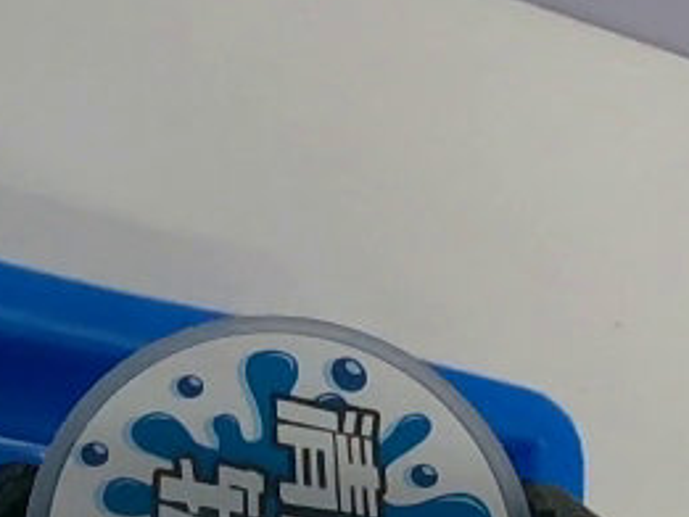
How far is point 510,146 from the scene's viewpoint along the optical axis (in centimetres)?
33.0

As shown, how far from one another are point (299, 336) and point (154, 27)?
191 mm

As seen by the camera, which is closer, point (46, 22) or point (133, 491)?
point (133, 491)

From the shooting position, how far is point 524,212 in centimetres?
32.2

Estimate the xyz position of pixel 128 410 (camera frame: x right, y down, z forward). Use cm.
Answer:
(-2.7, 1.9, 12.7)

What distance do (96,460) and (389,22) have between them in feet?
0.778

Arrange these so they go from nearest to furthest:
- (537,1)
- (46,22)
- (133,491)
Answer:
(133,491)
(46,22)
(537,1)

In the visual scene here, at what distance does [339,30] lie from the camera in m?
0.327

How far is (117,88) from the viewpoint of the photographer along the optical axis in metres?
0.295

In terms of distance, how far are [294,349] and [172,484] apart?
2.5cm

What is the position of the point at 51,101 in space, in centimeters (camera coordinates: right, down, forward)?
(-8.0, -4.2, 28.6)

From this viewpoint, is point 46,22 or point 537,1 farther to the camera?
point 537,1

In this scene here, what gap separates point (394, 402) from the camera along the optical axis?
0.135 meters

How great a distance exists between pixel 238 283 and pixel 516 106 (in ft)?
0.370

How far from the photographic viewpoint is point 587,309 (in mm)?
315

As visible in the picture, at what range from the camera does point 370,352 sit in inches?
5.46

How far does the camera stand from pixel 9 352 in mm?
186

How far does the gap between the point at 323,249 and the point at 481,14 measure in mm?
105

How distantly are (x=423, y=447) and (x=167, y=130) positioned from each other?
0.601 ft

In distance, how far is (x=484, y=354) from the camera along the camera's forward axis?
298 mm

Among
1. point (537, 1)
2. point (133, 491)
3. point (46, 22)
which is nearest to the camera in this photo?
point (133, 491)

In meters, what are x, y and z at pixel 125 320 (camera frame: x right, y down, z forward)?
(-0.040, 0.011, 0.187)
